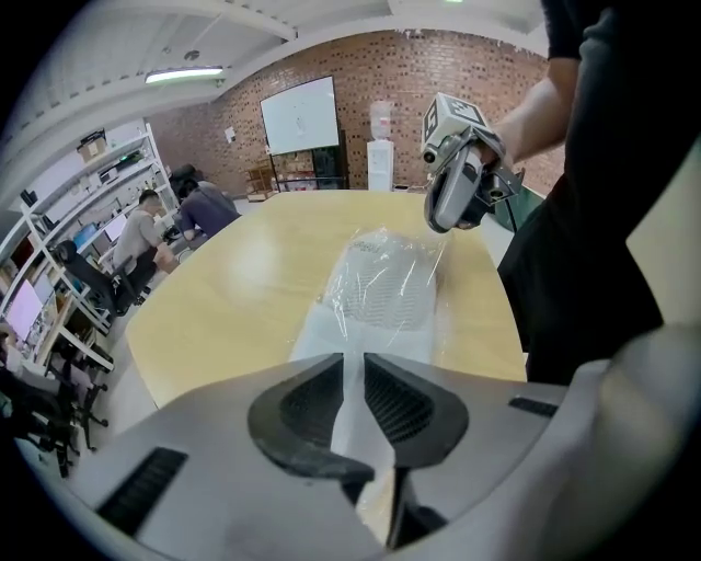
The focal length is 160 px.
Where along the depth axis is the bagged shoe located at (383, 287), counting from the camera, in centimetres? ~19.3 cm
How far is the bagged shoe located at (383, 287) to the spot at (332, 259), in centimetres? ~9.2 cm
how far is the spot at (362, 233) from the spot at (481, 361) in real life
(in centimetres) ~24.9 cm
